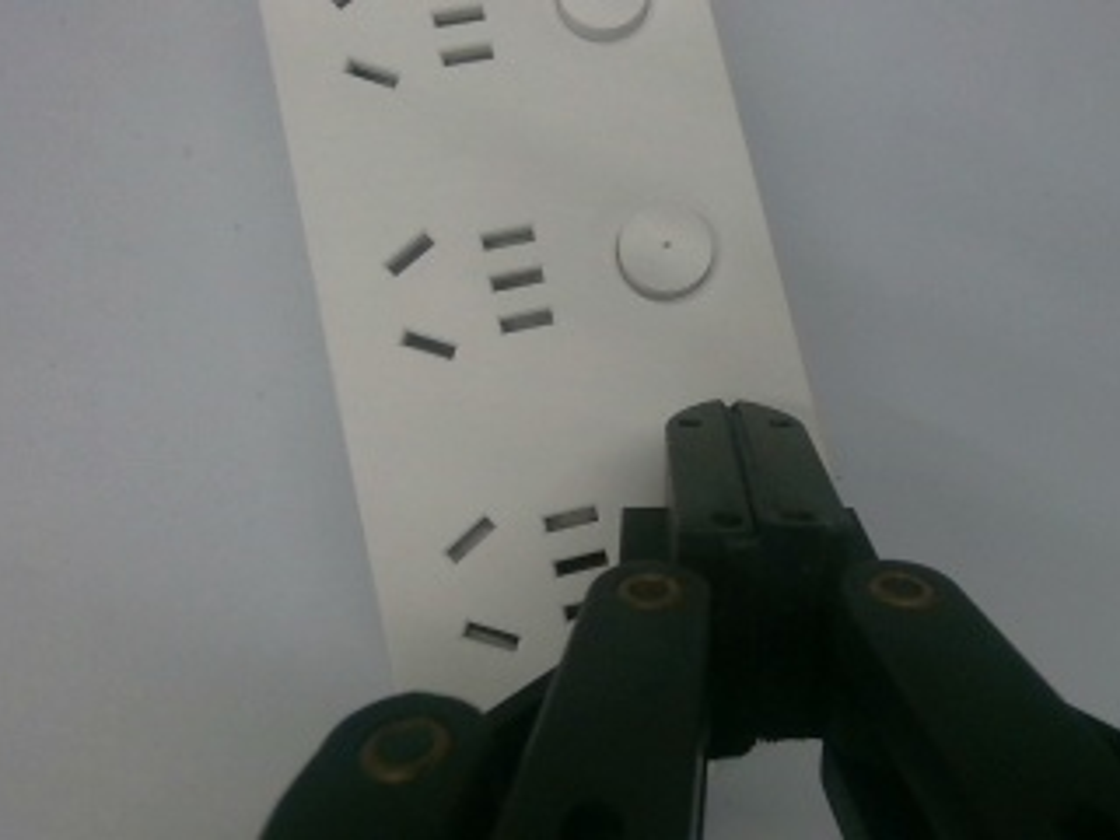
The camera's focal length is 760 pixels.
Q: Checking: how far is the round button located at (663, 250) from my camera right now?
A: Roughly 11.1 cm.
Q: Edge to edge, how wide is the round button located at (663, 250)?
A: The round button located at (663, 250): about 1.4 cm.
